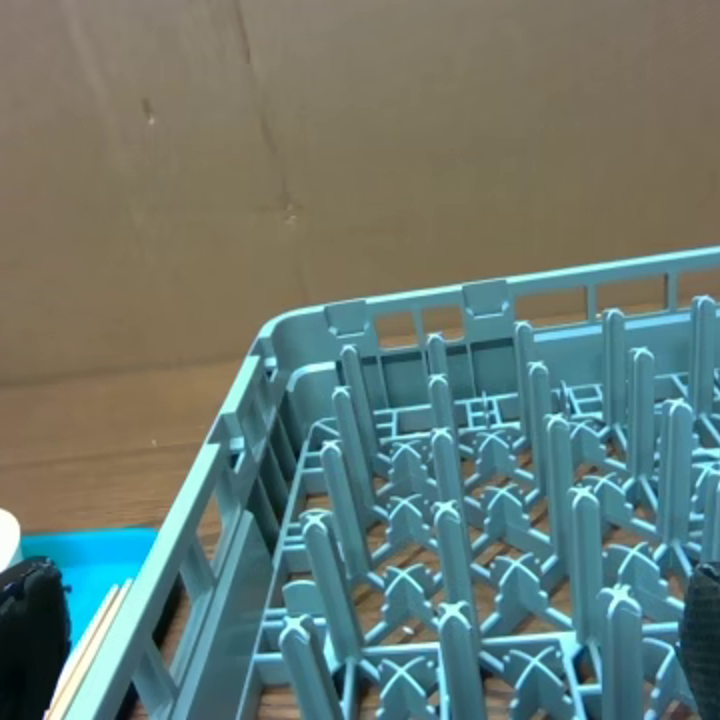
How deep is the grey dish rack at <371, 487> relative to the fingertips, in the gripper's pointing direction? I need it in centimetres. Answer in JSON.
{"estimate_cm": 26.2}
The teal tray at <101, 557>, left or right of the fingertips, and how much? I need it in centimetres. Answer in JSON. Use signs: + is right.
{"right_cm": -17.1}
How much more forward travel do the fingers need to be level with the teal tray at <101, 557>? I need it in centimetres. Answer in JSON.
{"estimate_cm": 24.2}
